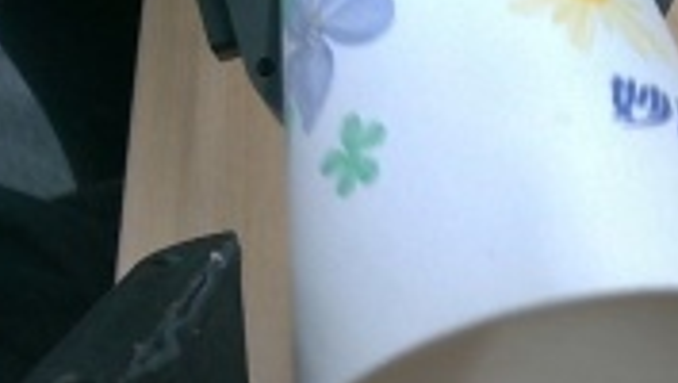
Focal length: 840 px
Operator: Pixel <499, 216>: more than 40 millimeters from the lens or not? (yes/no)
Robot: Yes.
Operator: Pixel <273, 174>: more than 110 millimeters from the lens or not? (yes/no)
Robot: Yes.
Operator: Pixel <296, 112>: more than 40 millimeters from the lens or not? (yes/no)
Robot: Yes.
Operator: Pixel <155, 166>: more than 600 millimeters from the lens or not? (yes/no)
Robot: No.
